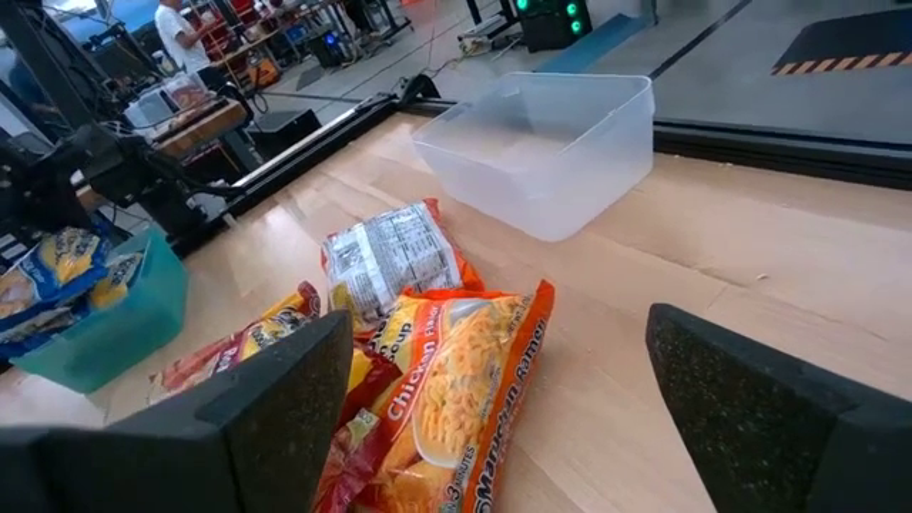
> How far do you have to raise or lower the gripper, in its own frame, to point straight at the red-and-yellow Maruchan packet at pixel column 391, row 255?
6.4 cm down.
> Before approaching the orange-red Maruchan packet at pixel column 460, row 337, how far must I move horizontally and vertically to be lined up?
0.7 cm to the left / 6.6 cm down.
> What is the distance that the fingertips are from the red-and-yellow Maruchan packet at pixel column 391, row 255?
23.6 cm.
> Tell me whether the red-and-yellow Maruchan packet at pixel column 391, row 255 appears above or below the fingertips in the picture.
Above.
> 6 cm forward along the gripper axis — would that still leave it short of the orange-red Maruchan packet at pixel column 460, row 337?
Yes.
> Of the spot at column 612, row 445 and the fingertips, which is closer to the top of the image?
The fingertips.
